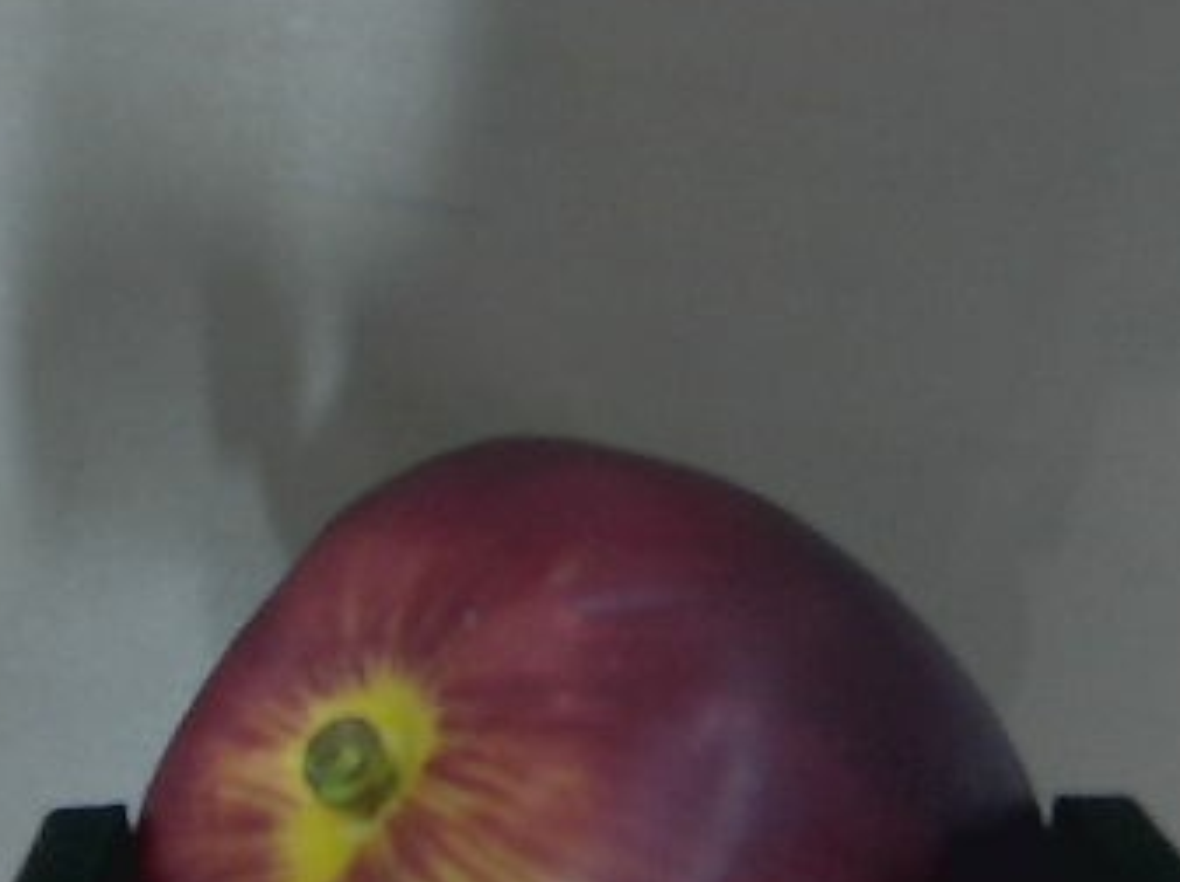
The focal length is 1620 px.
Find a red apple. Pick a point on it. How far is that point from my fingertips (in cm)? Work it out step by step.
Where the fingertips would meet: pixel (583, 847), depth ~ 16.0 cm
Red apple: pixel (575, 785), depth ~ 12.2 cm
Forward = object depth - fingertip depth = 12.2 - 16.0 = -3.8 cm
Right of the fingertips ~ -0.4 cm
Down from the fingertips ~ -1.8 cm
Total distance = sqrt(forward**2 + right**2 + down**2) = sqrt((-3.8)**2 + (-0.4)**2 + (-1.8)**2) = 4.2 cm
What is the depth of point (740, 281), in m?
0.17
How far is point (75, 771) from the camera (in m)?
0.19
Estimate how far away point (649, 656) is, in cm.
12.8
